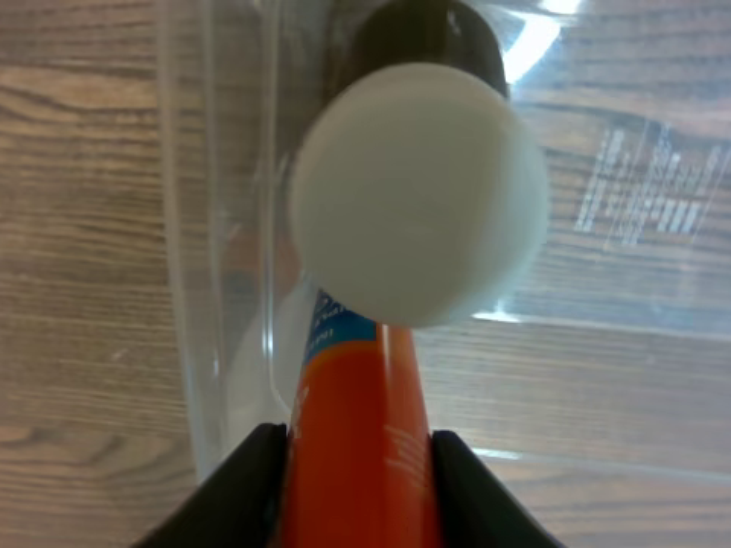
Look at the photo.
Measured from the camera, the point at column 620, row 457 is 221 mm away.
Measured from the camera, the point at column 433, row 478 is 81 mm away.
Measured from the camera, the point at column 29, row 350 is 210 mm away.
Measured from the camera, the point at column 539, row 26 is 148 mm away.
